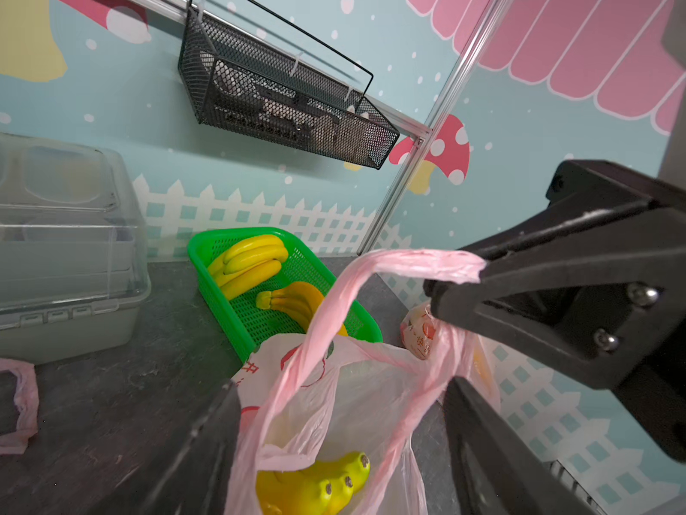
In this picture, how far from the camera is the spot at pixel [424, 56], in cm? A rough figure will do. approximately 73 cm
Depth to the spot at pixel [213, 178], please. (in cm) A rough figure will do. approximately 60 cm
Measure the spot at pixel [370, 75] to the spot at pixel [549, 49], straight line. (in cm) A rough figure will do. approximately 42 cm
Roughly how far is the spot at pixel [154, 158] from the spot at pixel [115, 244] in the actual scene, in cm? A rough figure will do. approximately 26 cm
nearer the camera? the spot at pixel [115, 244] or the spot at pixel [549, 49] the spot at pixel [115, 244]
